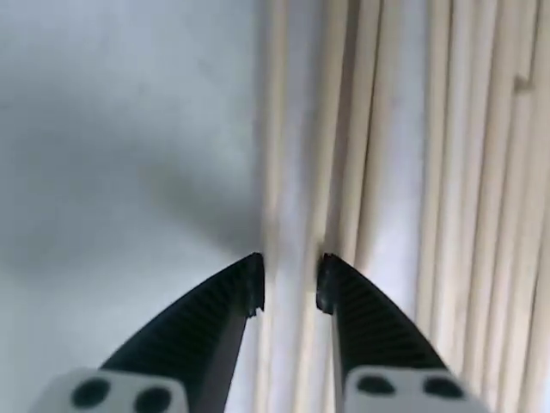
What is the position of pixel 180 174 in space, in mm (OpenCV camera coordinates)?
(-34, -11, 126)

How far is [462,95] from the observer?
11.9 cm

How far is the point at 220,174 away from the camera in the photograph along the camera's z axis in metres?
0.127

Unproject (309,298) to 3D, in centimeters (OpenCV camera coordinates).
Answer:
(0.9, 3.2, 13.3)

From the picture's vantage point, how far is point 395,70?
0.383 ft

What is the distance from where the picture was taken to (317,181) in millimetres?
123

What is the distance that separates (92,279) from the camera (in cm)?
13.3

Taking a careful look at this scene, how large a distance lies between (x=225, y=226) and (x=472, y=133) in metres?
0.084

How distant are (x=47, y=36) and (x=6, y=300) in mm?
87

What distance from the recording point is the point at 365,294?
4.35 inches

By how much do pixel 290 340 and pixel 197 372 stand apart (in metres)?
0.058

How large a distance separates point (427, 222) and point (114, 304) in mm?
111

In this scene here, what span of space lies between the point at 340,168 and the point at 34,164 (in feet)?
0.317

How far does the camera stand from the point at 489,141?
122mm

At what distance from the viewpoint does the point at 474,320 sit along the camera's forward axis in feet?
0.456

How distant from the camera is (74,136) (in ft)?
0.397

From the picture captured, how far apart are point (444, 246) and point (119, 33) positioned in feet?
0.400

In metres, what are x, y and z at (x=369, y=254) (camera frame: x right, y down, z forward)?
(0.029, 0.016, 0.132)
